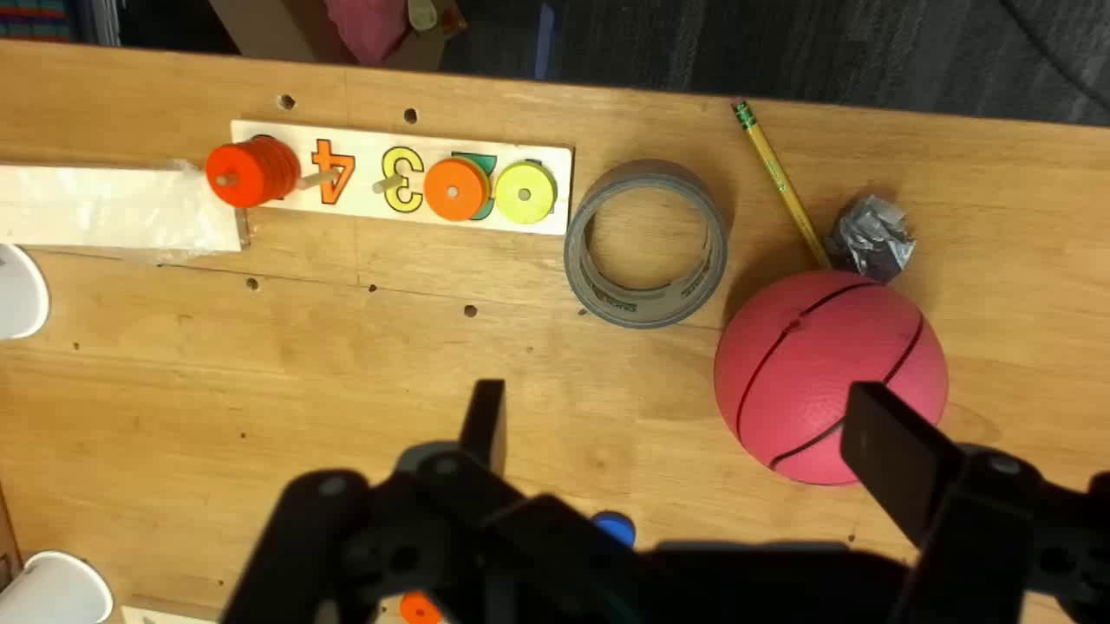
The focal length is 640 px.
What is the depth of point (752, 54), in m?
1.21
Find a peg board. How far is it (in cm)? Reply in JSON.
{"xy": [394, 182], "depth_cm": 40.1}
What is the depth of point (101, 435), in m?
0.53
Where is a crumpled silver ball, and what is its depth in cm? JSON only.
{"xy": [872, 239], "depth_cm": 36.2}
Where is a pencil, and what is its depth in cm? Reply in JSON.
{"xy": [784, 186], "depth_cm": 37.1}
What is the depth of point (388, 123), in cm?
39.3
